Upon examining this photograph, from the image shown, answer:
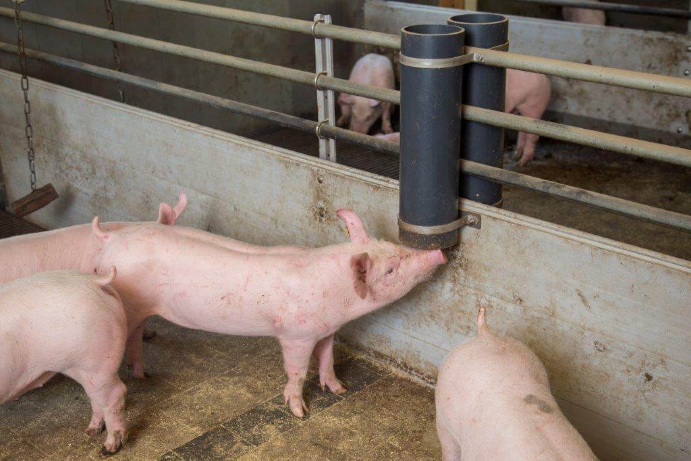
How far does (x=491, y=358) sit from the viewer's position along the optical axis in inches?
99.5

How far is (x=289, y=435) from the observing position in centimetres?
315

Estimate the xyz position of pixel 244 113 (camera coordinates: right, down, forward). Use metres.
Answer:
(-0.48, -0.55, 3.79)

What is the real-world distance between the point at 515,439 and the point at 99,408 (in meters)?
1.71

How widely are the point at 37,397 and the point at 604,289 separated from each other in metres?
2.36

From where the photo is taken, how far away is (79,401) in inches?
134

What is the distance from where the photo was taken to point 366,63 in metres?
6.43

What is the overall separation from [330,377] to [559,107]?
12.1 feet

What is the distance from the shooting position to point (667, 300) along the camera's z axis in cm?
259

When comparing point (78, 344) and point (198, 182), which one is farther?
point (198, 182)

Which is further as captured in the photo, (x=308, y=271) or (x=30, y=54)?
(x=30, y=54)

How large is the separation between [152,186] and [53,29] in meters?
1.62

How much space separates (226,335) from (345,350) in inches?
23.3

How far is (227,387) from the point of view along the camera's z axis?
3469 mm

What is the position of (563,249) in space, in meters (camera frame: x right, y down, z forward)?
(0.76, 0.07, 2.81)

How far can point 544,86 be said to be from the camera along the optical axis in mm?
5809

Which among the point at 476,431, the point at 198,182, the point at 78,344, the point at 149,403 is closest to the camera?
the point at 476,431

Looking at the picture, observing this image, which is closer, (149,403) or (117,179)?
(149,403)

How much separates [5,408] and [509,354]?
214 cm

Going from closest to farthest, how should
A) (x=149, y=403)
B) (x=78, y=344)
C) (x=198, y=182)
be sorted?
1. (x=78, y=344)
2. (x=149, y=403)
3. (x=198, y=182)

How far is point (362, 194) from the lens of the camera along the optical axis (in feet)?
11.2

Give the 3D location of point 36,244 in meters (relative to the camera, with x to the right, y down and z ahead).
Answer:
(-1.31, 0.06, 3.42)

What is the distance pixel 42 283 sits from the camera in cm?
290
